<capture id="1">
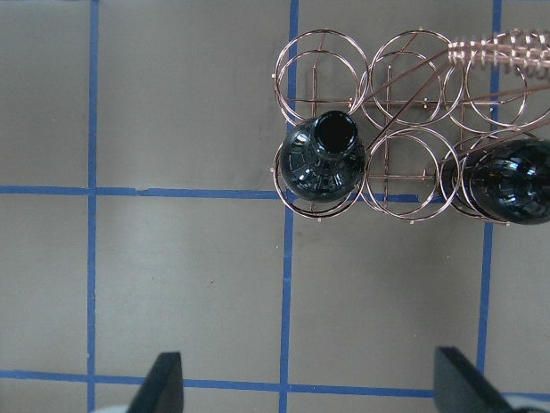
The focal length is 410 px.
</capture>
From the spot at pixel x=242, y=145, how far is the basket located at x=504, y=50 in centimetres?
35.4 cm
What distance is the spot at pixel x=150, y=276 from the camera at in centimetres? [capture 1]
51.2 cm
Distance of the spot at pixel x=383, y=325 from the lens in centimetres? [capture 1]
50.0 cm
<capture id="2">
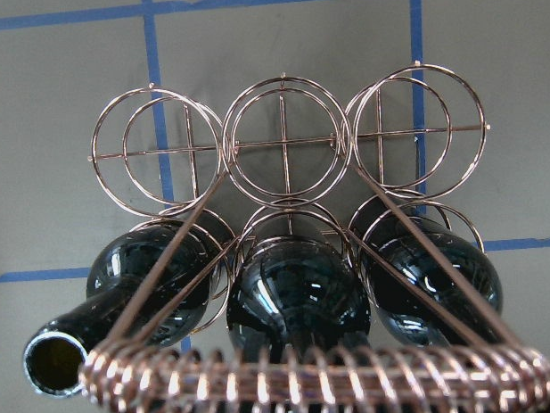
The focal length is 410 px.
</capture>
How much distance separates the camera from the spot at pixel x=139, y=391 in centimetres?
7.5 cm
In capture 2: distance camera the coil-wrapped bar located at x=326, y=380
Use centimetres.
8.3 cm
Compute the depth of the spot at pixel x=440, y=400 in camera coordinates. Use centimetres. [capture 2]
8.3 cm
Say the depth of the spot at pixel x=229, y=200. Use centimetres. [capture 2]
39.2 cm
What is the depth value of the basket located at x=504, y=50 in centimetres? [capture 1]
16.9 cm
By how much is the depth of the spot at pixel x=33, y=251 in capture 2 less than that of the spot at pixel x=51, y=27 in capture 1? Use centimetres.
9.2 cm
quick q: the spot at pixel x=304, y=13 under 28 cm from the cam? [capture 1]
no
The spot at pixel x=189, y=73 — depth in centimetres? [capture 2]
37.2 cm
